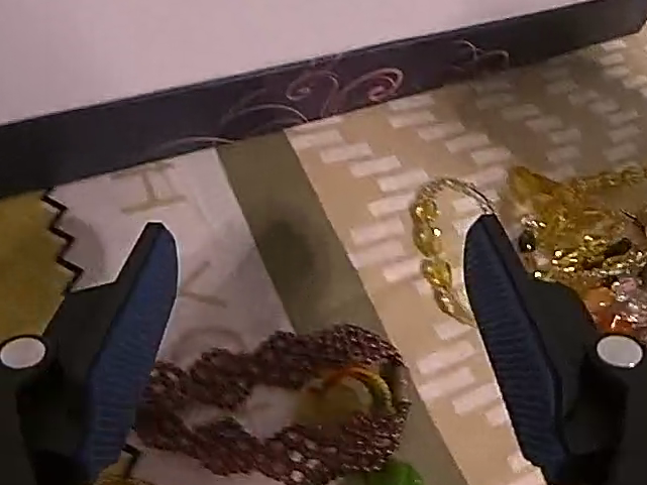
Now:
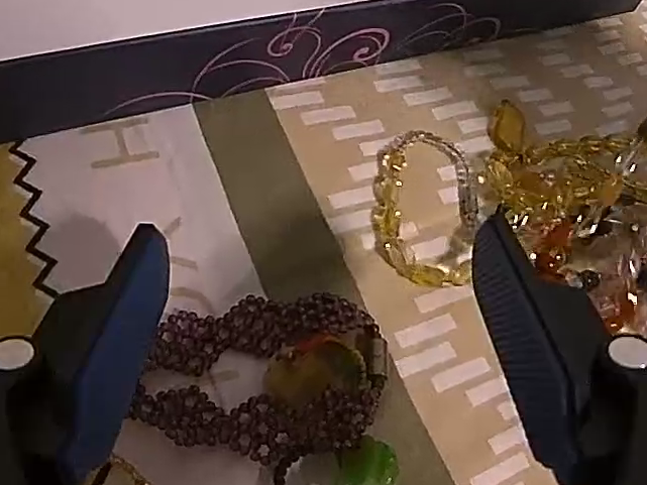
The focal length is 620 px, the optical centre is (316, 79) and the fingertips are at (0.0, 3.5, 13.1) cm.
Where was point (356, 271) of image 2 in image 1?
[378, 304]
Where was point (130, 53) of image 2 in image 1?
[156, 105]
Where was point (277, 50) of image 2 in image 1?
[295, 94]
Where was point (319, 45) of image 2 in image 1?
[336, 87]
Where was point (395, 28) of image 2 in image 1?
[408, 67]
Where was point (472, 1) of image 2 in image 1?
[483, 36]
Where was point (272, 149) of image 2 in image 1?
[293, 189]
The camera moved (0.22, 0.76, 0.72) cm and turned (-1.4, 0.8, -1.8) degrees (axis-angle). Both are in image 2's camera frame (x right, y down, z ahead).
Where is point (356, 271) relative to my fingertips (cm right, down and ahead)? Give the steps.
In image 1: (378, 304)
Lens distortion: too large to triangulate
Estimated depth ≈ 15.0 cm
Right of the camera ≈ 1.0 cm
Down from the camera ≈ 4.8 cm
From the fingertips = (right, down, depth) − fingertips = (1.0, 4.8, 15.0) − (0.0, 3.5, 13.1) = (1.0, 1.3, 1.9) cm
Between the fingers? no
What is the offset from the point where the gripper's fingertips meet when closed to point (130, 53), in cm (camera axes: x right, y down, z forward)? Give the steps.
In image 1: (156, 105)
Lens distortion: small
With the camera's turn undone = (156, 105) rotated by (1.4, -0.8, 1.8) degrees = (146, 85)
Shift in y = 85 − 53 = 32 px
Pixels from centre = 85 − 79 = 6 px
Depth = (focal length × move down − pixels from centre × move ahead) / shift = (620 × 0.76 − 6 × 0.72) / 32 = (471.2 − 4.32) / 32 = 466.88 / 32 = 14.6 cm
Right of the camera = (x − centre x) × depth / focal length = (130 − 316) × 14.6 / 620 = -4.4 cm
Down from the camera = (y − centre y) × depth / focal length = (53 − 79) × 14.6 / 620 = -0.6 cm
From the fingertips = (right, down, depth) − fingertips = (-4.4, -0.6, 14.6) − (0.0, 3.5, 13.1) = (-4.4, -4.1, 1.5) cm
Between the fingers? no
